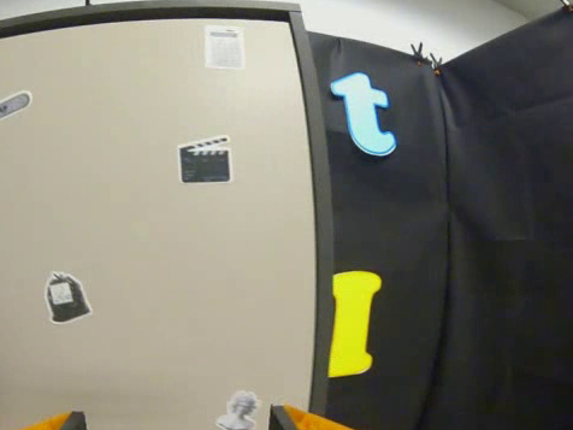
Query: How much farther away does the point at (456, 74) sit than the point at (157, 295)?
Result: 29.0 inches.
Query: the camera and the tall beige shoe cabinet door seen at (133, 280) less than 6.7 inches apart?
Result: no
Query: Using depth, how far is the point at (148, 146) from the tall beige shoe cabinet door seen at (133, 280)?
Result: About 5.9 inches.
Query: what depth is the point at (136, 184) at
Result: 14.0 inches, roughly.
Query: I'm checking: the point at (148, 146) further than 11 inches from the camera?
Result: yes
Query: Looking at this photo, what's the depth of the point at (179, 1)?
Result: Around 15.0 inches.
